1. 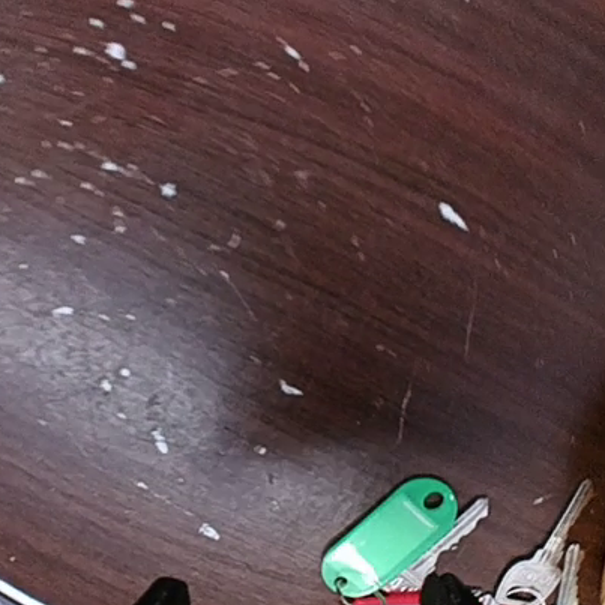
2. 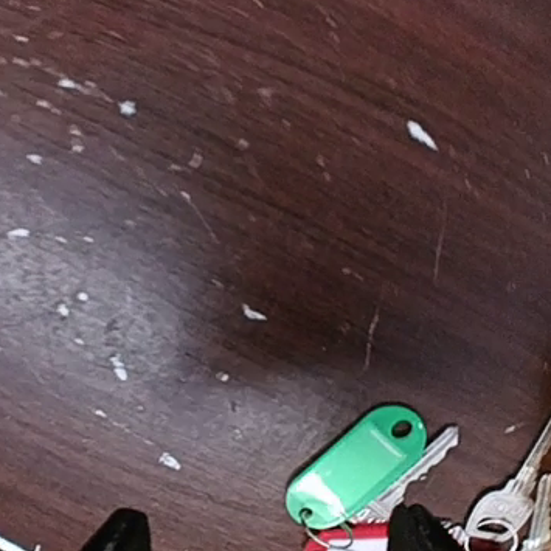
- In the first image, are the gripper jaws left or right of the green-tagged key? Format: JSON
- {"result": "left"}
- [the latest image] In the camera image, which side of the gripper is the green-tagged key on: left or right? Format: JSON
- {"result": "right"}
